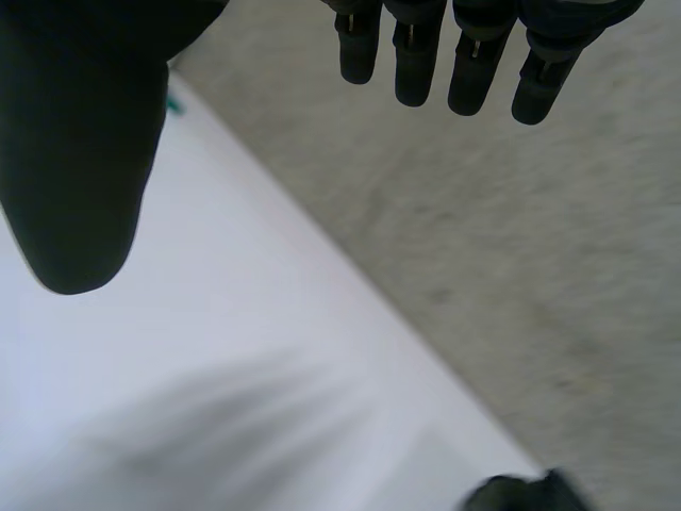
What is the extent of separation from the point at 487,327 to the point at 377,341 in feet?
0.599

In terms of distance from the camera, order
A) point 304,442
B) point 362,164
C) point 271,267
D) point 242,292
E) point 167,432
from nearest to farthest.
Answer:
point 167,432 → point 304,442 → point 242,292 → point 271,267 → point 362,164

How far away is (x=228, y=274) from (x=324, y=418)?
164 millimetres

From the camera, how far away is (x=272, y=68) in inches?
32.07

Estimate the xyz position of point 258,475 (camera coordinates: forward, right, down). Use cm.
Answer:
(24.9, -4.7, 13.4)

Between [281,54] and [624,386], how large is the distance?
2.556 feet

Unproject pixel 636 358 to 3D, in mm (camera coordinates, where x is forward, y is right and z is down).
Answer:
(525, 379, 134)

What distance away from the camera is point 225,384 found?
28.9 cm

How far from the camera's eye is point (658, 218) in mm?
523

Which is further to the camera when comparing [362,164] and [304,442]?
[362,164]

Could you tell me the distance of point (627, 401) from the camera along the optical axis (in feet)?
1.729

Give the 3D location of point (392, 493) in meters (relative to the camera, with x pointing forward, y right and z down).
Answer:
(0.318, 0.042, 0.184)

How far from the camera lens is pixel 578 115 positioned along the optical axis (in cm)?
57.0

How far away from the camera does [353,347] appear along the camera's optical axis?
1.552 feet

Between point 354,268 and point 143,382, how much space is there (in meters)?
0.491

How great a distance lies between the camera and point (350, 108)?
28.79 inches

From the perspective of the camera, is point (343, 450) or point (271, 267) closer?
point (343, 450)

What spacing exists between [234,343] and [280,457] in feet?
0.316

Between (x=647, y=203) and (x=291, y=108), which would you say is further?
(x=291, y=108)

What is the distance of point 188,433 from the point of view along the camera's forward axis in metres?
0.239

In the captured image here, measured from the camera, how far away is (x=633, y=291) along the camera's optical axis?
1.739ft

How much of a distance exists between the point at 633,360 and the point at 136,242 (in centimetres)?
59.0

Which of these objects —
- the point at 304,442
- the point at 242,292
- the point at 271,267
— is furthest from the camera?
the point at 271,267
